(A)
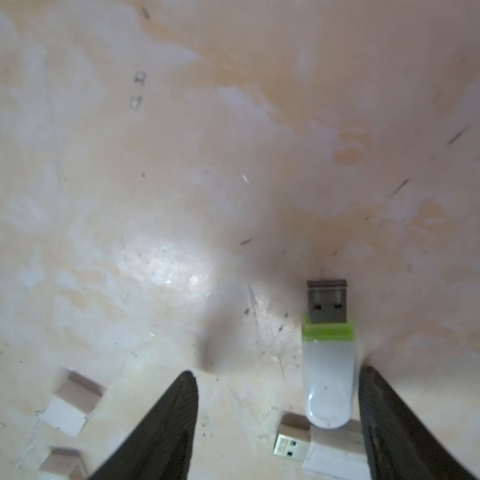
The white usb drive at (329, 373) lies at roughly 89 millimetres from the camera.
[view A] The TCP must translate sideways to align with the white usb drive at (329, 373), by 17 millimetres to the right.
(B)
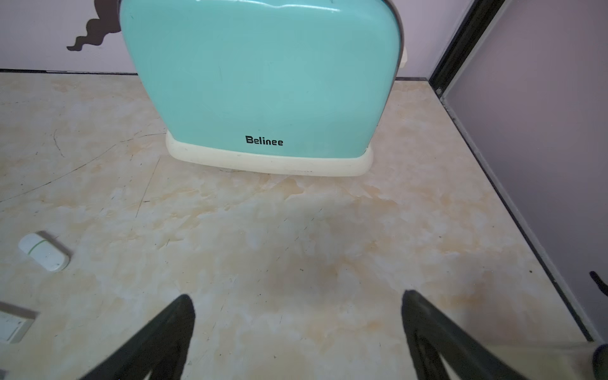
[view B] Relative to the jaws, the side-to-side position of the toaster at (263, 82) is 33 millimetres to the left.
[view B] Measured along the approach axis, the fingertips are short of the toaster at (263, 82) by 153 millimetres.
